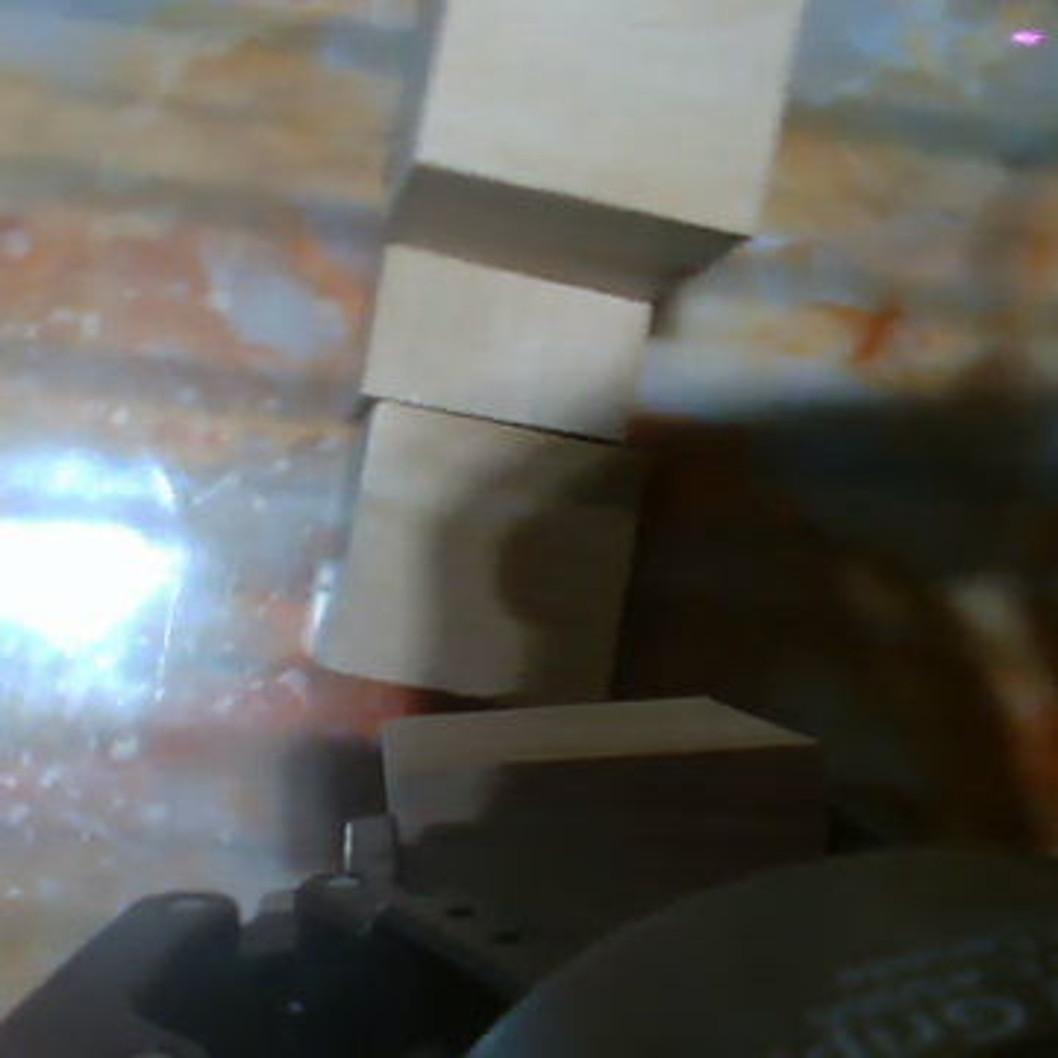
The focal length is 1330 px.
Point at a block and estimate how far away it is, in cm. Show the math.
Position in the image: (506, 348)
Edge pixels: (375, 318), (635, 371)
Span in pixels = sqrt((635 - 375)^2 + (371 - 318)^2) = 265 px
Physical span ≈ 5.7 cm
Distance = focal length * physical span / span in pixels = 1330 * 5.7 / 265 = 28.6 cm
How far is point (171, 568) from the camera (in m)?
0.33
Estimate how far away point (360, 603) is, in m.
0.28
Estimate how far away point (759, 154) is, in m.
0.23
